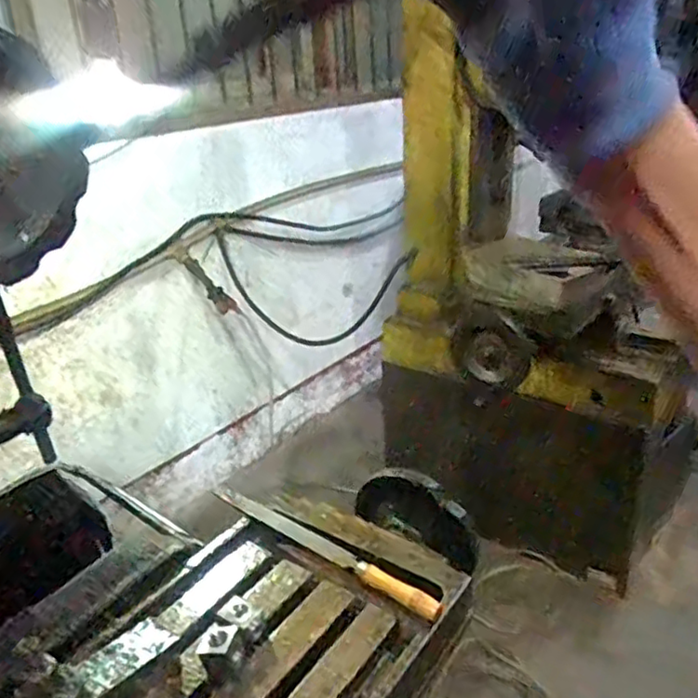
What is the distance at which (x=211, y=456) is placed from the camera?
2.081 meters

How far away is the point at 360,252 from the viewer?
2.504 meters

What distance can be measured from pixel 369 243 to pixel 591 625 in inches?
59.12

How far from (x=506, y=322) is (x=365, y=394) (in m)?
1.520

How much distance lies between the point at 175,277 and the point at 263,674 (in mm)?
1463

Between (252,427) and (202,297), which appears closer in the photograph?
(202,297)

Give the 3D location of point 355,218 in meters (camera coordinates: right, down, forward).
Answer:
(0.025, -0.477, 2.359)

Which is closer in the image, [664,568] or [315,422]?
[664,568]

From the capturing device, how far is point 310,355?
7.851 feet

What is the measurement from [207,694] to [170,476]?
5.024ft

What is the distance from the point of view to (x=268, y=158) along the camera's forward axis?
2.074 m

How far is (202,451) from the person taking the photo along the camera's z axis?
205.7 cm

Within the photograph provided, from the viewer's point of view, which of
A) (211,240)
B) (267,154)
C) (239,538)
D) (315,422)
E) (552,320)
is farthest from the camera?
(315,422)

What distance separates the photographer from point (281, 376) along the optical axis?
231.4 cm

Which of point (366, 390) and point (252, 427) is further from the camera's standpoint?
point (366, 390)

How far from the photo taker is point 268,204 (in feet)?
6.644

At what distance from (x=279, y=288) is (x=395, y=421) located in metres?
0.604

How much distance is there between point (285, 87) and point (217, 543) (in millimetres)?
1853

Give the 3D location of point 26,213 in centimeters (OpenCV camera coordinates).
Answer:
(-13.1, -5.5, 26.4)

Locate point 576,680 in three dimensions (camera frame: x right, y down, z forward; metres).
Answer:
(0.529, 0.771, 1.504)

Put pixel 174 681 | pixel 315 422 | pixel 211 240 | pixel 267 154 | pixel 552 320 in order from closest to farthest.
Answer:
1. pixel 174 681
2. pixel 552 320
3. pixel 211 240
4. pixel 267 154
5. pixel 315 422

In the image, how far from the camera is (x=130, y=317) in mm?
1769

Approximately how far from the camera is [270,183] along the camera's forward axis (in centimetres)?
214.5
